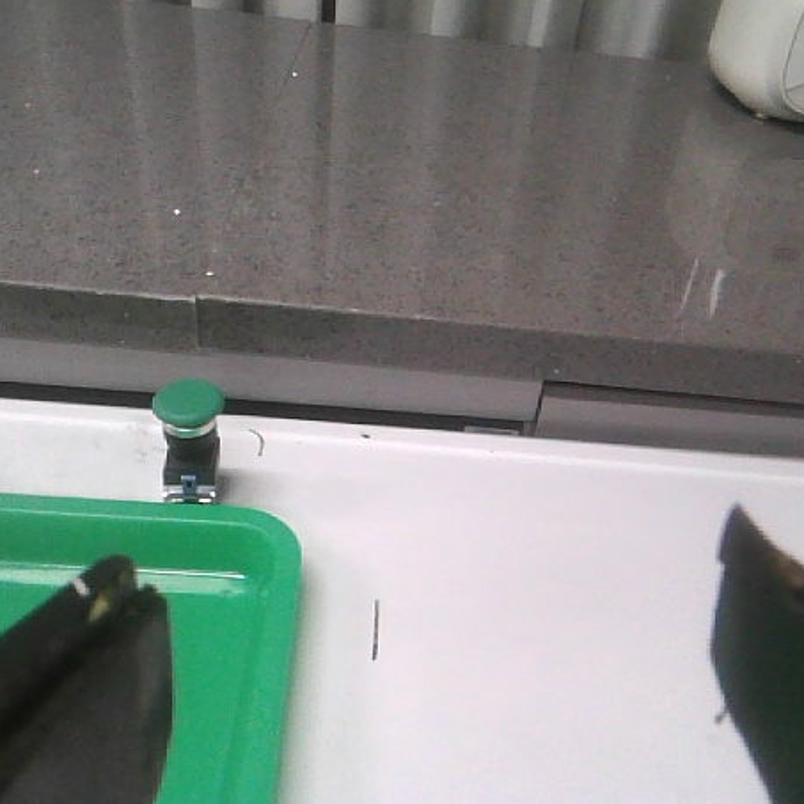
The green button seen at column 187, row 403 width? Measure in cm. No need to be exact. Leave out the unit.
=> 4
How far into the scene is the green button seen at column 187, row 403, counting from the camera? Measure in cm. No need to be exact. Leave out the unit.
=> 48
